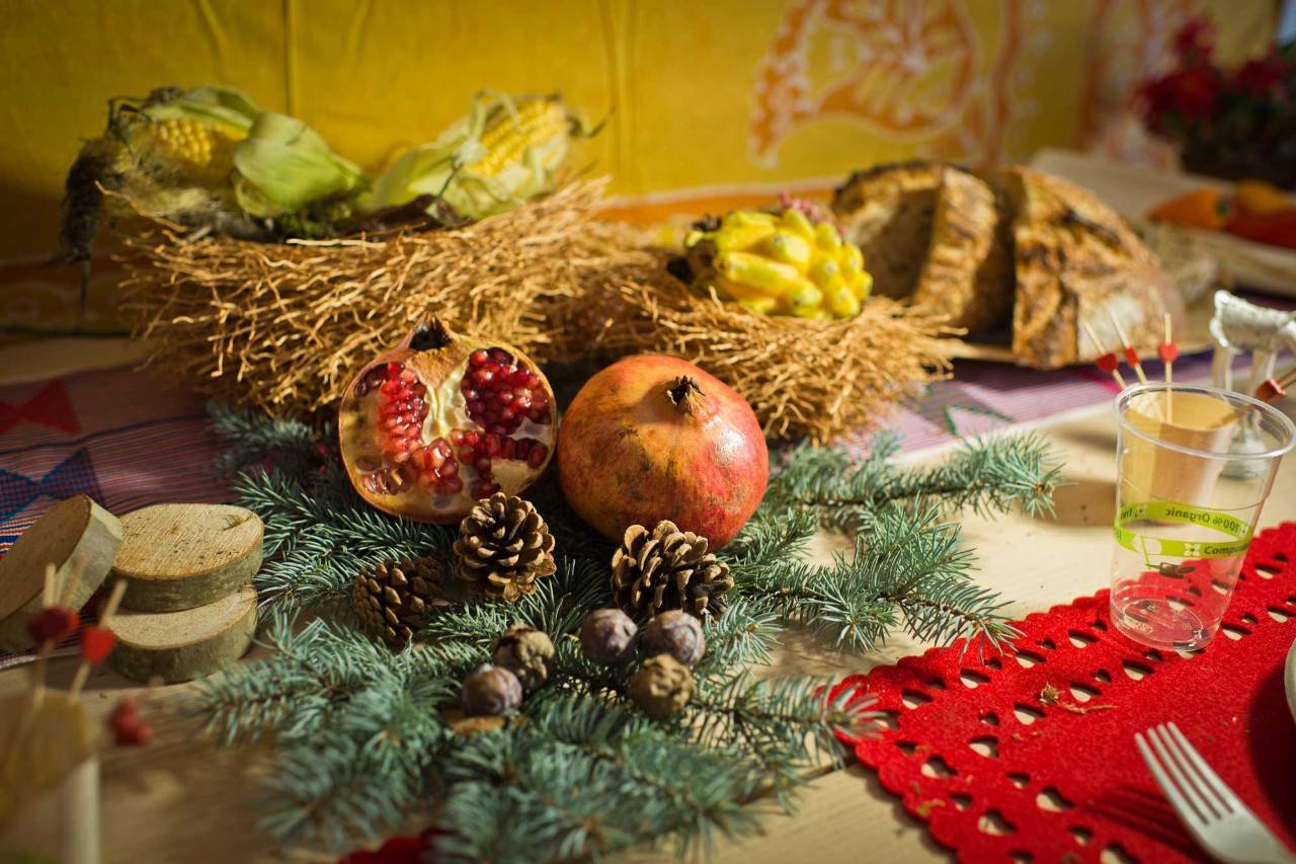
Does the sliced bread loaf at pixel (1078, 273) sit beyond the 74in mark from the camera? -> nope
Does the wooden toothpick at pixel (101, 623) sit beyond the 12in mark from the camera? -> yep
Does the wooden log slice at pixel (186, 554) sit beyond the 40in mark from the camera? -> nope
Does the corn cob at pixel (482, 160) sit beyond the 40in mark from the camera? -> nope
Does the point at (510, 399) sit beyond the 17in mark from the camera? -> yep
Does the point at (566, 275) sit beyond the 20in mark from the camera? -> yep
